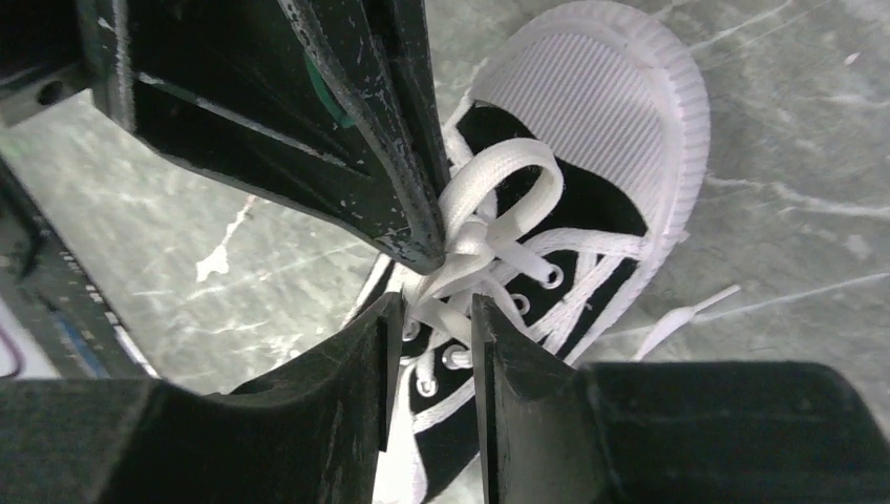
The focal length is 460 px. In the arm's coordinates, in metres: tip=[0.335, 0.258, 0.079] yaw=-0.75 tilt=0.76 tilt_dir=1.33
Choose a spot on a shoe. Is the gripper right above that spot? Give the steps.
Shoe: at (576, 130)
Spot straight below the gripper: (435, 307)
Offset right in the image ≈ 0.037 m
Offset up in the image ≈ 0.057 m
Image right, in the arm's axes = (cos(yaw), sin(yaw)) = (cos(-0.75), sin(-0.75)) = (0.732, -0.682)
Image up, in the arm's axes = (-sin(yaw), cos(yaw)) = (0.682, 0.732)
Move = offset right · image right + offset up · image up = 0.037 · (0.732, -0.682) + 0.057 · (0.682, 0.732) = (0.066, 0.016) m
Target = tip + move = (0.335, 0.258) + (0.066, 0.016) = (0.401, 0.274) m
Distance to move = √(0.066² + 0.016²) = 0.068 m
Lined up (within 0.02 m)? 0.068 ≥ 0.02, so no
